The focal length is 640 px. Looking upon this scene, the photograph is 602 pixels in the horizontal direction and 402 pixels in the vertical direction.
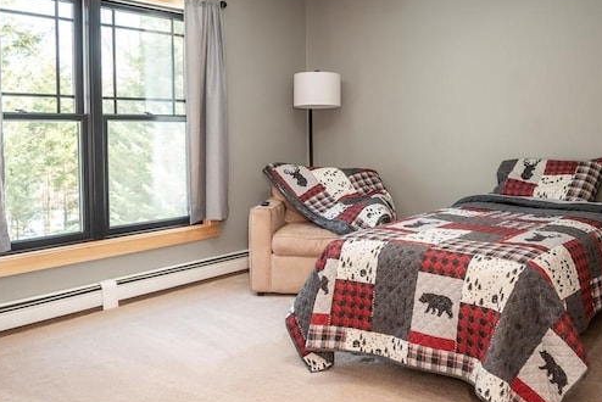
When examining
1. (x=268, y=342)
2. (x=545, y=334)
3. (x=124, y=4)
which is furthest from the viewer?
(x=124, y=4)

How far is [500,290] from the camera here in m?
2.40

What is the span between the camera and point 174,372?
2.94 metres

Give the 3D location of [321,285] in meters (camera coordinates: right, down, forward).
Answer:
(0.09, 0.38, 2.88)

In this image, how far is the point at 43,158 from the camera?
12.6 feet

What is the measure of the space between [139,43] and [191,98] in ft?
1.61

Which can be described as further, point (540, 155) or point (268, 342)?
point (540, 155)

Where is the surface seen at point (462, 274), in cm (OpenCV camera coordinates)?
(64, 29, 252)

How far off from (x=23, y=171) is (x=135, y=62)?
1053 mm

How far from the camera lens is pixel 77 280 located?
3.97 m

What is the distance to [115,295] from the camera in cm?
410

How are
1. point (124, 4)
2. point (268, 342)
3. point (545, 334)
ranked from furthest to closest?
point (124, 4)
point (268, 342)
point (545, 334)

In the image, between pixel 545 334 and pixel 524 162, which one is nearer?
pixel 545 334

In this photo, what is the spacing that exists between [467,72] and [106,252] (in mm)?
2795

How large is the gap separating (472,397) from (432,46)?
2974 mm

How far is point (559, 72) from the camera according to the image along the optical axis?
421 centimetres

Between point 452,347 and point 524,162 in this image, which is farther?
point 524,162

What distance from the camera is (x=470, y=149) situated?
15.3ft

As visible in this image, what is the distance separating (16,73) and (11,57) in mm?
88

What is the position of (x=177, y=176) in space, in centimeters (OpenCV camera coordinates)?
(-88, -18, 462)

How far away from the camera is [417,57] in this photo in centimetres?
488

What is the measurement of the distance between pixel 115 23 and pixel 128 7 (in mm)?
156

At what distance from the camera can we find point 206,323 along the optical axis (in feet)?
12.1
